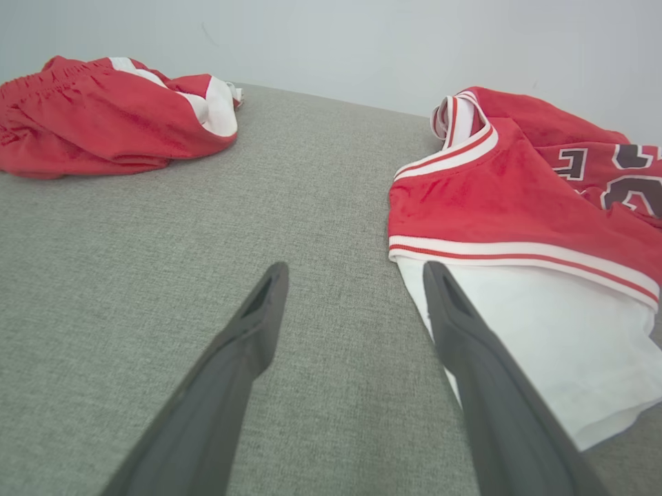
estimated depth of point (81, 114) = 227 mm
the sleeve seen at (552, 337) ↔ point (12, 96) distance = 366 mm
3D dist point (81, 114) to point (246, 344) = 236 mm
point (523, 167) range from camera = 231 mm
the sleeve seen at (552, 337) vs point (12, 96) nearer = the sleeve seen at (552, 337)
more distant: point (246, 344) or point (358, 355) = point (358, 355)
